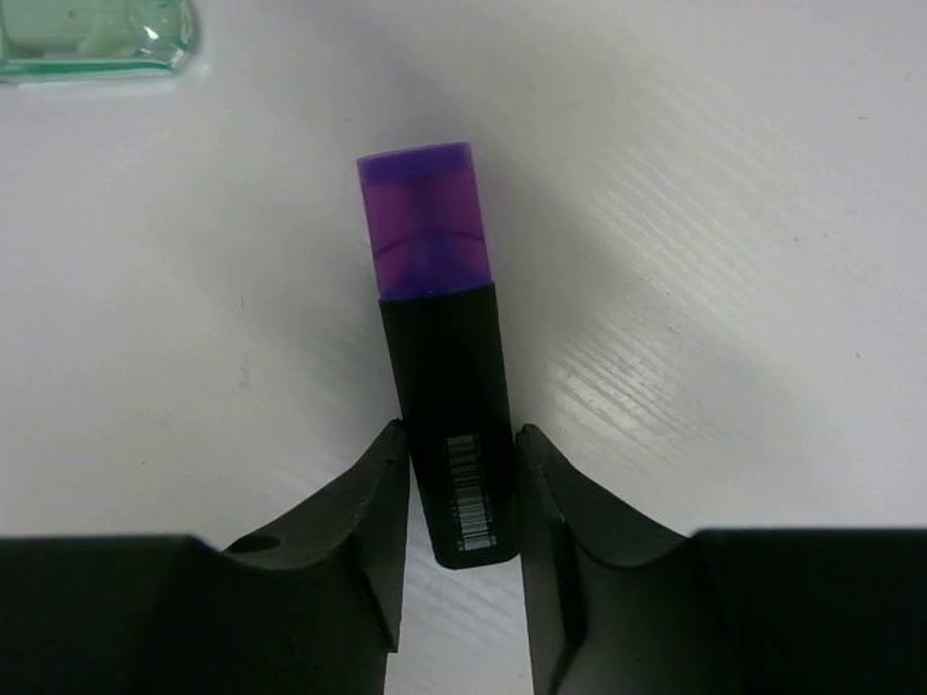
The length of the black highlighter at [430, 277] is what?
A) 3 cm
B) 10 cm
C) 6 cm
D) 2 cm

B) 10 cm

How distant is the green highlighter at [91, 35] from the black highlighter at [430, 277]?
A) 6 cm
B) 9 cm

B) 9 cm

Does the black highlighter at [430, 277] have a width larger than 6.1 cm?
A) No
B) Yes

A) No

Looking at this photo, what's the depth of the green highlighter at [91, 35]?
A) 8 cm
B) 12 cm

B) 12 cm

